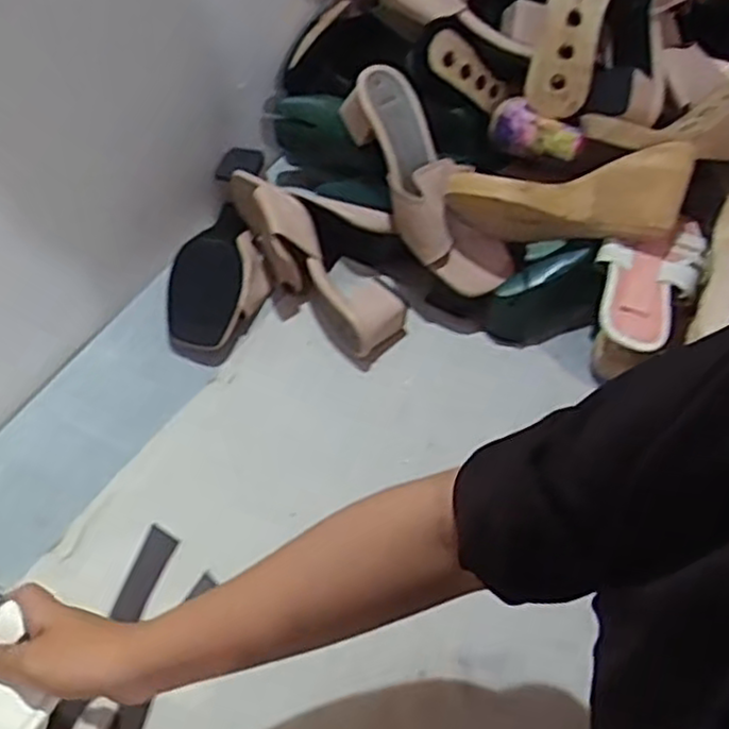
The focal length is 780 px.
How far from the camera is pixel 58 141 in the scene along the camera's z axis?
26.44 inches

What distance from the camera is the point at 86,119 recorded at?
704 mm

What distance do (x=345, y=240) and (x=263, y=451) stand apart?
0.740ft

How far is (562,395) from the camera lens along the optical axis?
0.740 metres

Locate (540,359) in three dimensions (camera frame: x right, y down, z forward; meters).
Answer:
(0.172, -0.005, 0.760)

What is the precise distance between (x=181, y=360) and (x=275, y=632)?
39.3 centimetres

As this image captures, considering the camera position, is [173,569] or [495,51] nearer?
[173,569]

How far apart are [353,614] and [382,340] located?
0.360 meters

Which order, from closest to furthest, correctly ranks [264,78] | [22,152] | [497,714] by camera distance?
[497,714] < [22,152] < [264,78]

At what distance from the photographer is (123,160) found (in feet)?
2.453

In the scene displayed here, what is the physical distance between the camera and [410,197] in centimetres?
72.3

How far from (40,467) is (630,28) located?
2.266 feet

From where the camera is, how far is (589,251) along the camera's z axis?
0.711 metres

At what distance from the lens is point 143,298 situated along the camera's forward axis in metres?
0.808

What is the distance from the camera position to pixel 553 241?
0.757 metres

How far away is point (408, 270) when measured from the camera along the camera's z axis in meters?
0.795

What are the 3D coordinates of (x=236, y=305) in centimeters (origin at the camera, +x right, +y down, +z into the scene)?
(-13.1, -6.0, 79.4)

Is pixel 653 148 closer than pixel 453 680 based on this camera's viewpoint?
No

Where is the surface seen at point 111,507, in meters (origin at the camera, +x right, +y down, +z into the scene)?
(-0.228, 0.129, 0.699)

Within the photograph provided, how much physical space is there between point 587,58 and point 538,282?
8.31 inches

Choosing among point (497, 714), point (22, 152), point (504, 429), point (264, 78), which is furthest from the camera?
point (264, 78)

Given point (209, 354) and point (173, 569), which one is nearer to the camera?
point (173, 569)

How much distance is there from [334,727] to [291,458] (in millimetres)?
233
